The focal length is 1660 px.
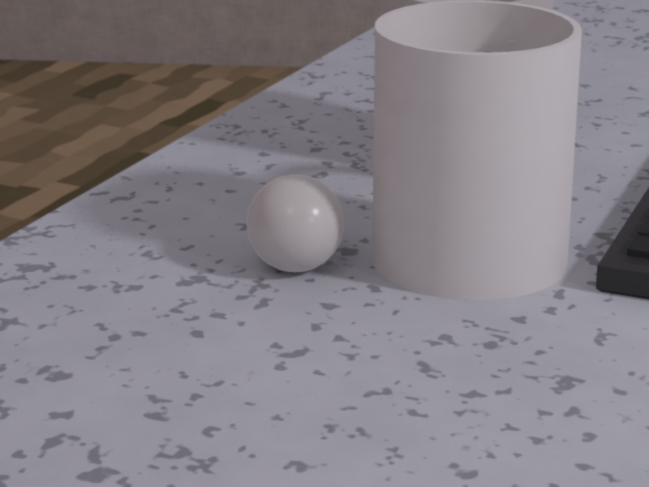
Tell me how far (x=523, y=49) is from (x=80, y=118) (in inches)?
109.62

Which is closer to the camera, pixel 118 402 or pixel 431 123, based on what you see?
pixel 118 402

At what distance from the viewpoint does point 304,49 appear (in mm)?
3724

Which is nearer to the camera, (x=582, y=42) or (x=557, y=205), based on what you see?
(x=557, y=205)

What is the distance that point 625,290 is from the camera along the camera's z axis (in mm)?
655

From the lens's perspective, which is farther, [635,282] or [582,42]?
[582,42]

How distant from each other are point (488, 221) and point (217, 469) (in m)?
0.17

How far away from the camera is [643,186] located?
77.2cm

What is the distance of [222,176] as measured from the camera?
785 mm

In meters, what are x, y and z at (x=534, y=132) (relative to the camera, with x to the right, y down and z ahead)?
(0.080, -0.042, 0.633)

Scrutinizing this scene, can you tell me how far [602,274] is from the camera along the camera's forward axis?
25.85 inches

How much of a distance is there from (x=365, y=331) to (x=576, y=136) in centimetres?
25.2

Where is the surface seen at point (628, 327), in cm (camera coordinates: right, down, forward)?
(11.6, 3.2, 63.1)

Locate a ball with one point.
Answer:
(295, 223)

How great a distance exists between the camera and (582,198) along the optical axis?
0.76 m

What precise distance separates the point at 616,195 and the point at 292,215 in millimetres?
181

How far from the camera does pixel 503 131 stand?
2.060 feet

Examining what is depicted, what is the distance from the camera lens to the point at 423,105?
24.84 inches
